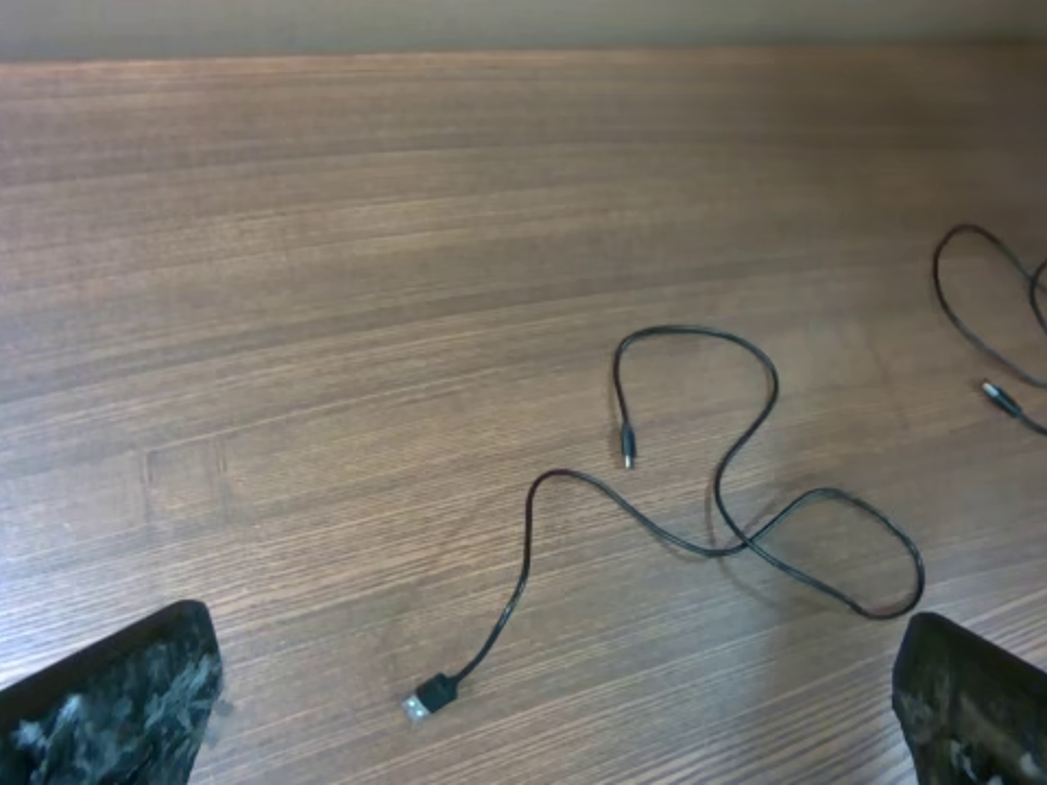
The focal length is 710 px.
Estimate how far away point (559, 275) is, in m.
0.485
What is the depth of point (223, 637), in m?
0.343
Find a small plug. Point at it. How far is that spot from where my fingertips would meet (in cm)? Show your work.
Where the fingertips would meet: pixel (559, 644), depth ≈ 9.5 cm
Small plug: pixel (437, 694), depth ≈ 35.0 cm
Forward = object depth - fingertip depth = 35.0 - 9.5 = 25.5 cm
Right of the fingertips ≈ -6.3 cm
Down from the fingertips ≈ 11.5 cm
Distance = √(forward² + right² + down²) = √(25.5² + (-6.3)² + 11.5²) = 28.7 cm
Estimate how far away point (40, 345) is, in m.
0.379
